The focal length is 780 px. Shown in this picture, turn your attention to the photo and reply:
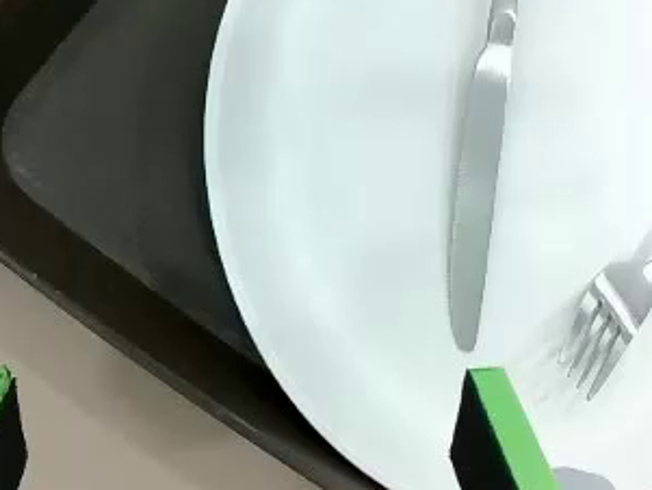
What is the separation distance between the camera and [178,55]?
0.799 ft

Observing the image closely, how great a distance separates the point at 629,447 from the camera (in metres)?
0.26

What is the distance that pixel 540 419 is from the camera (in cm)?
25.6

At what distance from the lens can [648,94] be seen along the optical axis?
0.28m

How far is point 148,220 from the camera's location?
240 mm

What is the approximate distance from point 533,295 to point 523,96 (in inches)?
2.70

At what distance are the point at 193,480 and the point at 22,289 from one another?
8.1 centimetres

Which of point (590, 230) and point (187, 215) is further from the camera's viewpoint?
point (590, 230)

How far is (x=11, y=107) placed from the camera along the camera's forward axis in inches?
8.98

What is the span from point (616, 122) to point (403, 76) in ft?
0.28

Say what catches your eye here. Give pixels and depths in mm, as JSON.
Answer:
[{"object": "cutlery", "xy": [490, 66], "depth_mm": 260}]

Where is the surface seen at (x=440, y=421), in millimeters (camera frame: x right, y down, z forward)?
(37, 57, 247)

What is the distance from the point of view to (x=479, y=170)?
0.844 ft

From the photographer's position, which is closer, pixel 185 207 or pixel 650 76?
pixel 185 207

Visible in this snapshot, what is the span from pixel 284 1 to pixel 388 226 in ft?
0.26

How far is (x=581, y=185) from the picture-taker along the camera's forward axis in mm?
270

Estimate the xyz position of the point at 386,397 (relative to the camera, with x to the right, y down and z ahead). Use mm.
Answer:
(19, 48, 242)

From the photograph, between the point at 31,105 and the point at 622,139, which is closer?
the point at 31,105
